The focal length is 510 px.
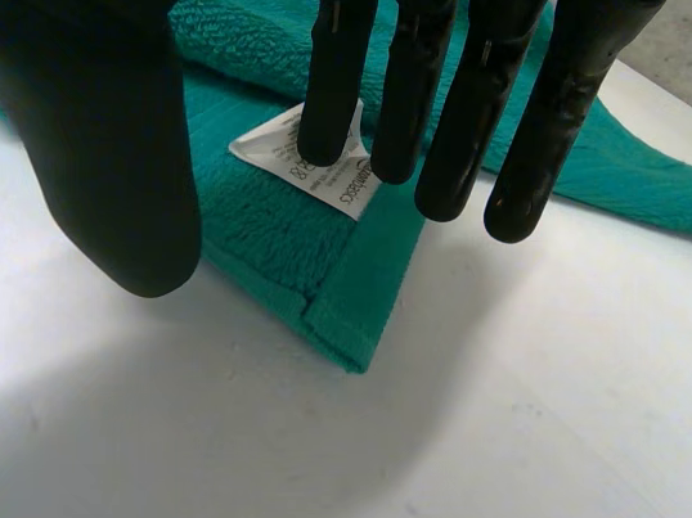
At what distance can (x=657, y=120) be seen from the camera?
463mm

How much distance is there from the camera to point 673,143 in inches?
16.99

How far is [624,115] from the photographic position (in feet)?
1.43

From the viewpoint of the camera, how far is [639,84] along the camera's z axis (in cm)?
52.4
